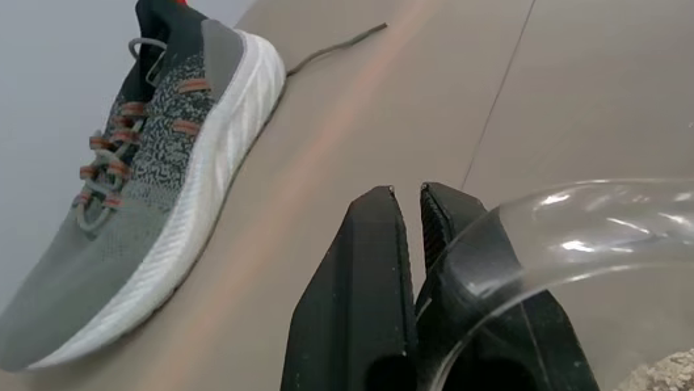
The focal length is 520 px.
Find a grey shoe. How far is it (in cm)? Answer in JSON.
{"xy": [202, 85], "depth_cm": 33.8}
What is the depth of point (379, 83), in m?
0.327
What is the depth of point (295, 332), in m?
0.066
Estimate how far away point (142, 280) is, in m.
0.288
